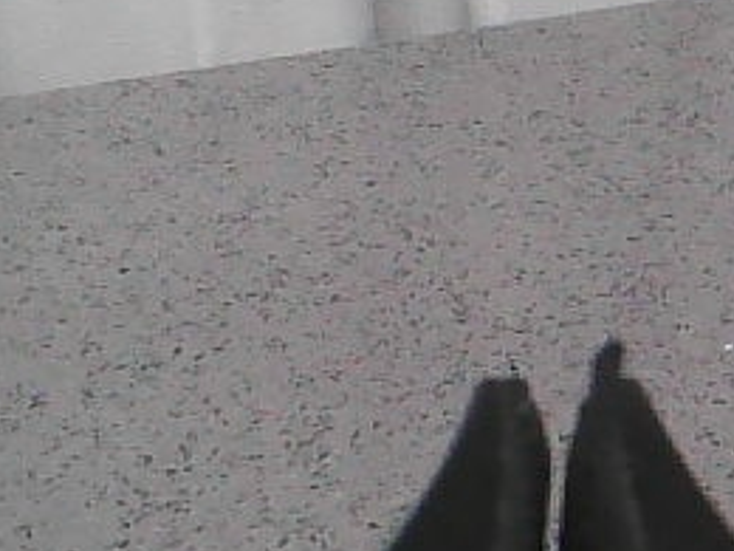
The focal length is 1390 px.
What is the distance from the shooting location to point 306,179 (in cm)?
48.5

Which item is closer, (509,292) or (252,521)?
(252,521)

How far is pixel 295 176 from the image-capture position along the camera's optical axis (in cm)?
48.7

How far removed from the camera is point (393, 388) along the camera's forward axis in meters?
0.409

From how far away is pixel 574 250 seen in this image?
0.448 metres

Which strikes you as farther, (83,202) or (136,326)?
(83,202)

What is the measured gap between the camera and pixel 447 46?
0.546 metres

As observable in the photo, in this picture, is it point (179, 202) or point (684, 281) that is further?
point (179, 202)

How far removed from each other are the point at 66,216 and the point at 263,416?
0.118 metres

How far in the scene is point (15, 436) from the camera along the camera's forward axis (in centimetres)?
40.8

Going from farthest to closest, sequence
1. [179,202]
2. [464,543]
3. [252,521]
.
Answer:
[179,202]
[252,521]
[464,543]

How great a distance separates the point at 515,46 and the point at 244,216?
0.457ft

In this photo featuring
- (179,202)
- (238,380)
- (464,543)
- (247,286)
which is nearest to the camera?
(464,543)

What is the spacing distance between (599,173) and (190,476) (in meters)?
0.175

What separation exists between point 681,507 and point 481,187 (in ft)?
1.270

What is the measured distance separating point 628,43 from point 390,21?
0.322 feet

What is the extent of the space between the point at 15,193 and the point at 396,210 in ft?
0.420

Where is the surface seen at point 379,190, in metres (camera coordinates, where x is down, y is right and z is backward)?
(-0.029, 0.004, -0.478)

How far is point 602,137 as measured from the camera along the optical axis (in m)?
0.492

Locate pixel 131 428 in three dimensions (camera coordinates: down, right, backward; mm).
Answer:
(40, -63, -406)

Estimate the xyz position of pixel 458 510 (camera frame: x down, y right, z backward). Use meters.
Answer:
(0.015, 0.006, -0.091)

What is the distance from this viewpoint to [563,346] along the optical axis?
41.6cm

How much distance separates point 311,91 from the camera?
1.727 feet
